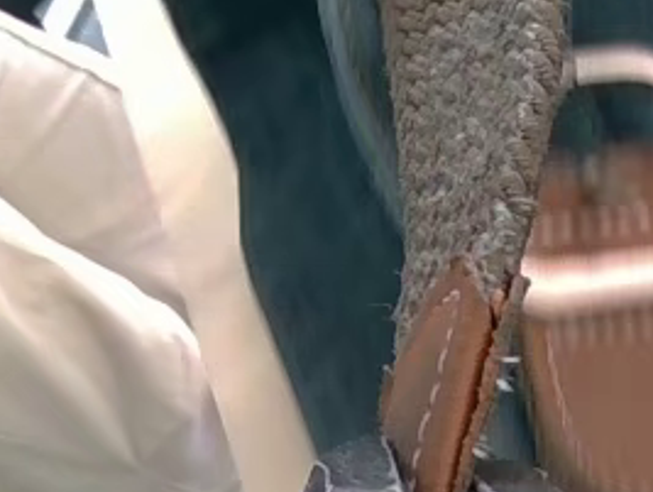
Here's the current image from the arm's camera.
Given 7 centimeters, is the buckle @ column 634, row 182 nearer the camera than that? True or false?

False

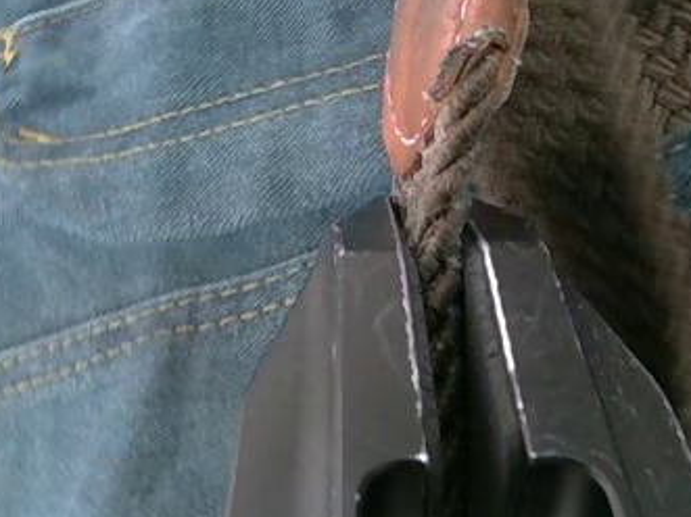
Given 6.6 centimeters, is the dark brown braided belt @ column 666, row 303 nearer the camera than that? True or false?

False

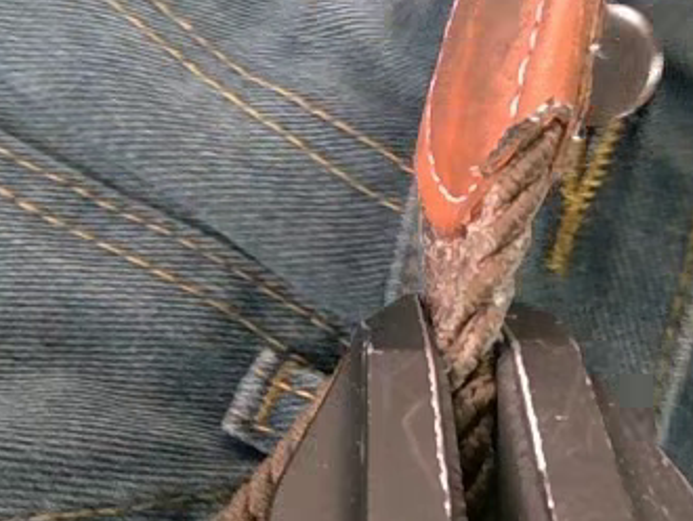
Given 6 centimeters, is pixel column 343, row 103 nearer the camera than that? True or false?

False

